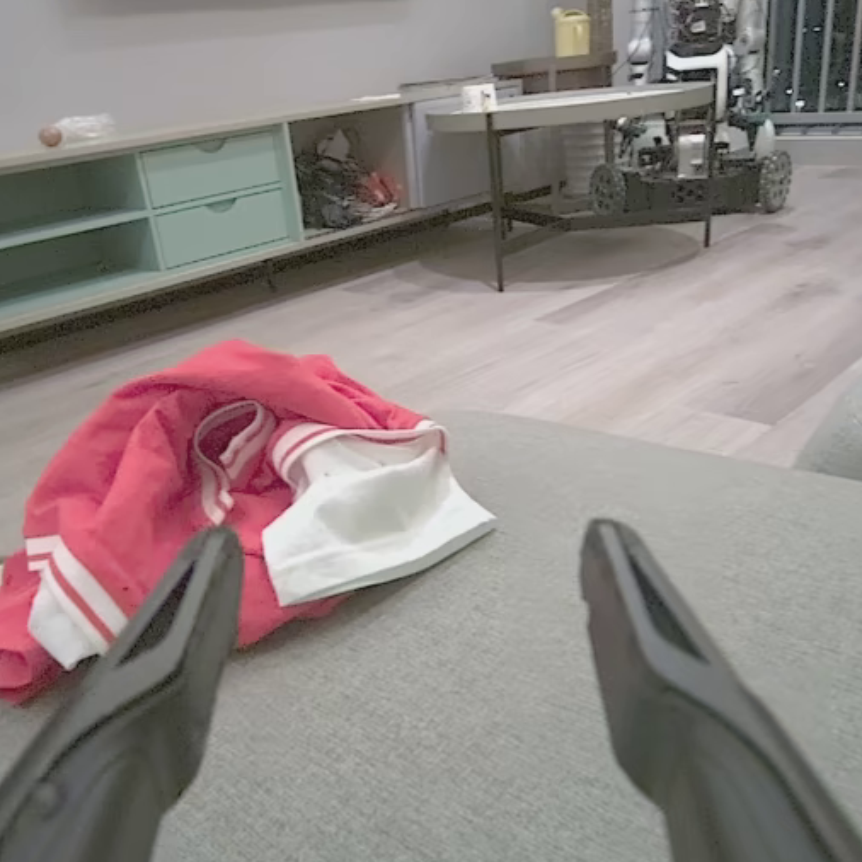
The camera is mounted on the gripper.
Let's figure out how wide the white sleeve fabric @ 384,513 is. Measure in metres. -> 0.072 m
